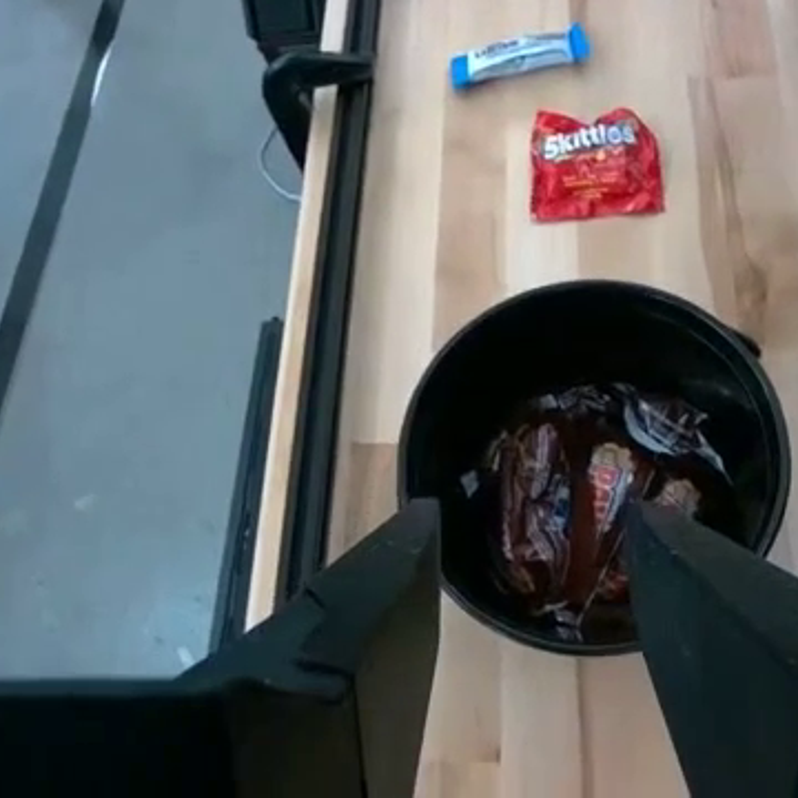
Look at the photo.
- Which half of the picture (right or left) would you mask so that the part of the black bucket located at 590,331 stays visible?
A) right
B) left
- B)
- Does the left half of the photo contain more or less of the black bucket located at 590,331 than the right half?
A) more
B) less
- B)
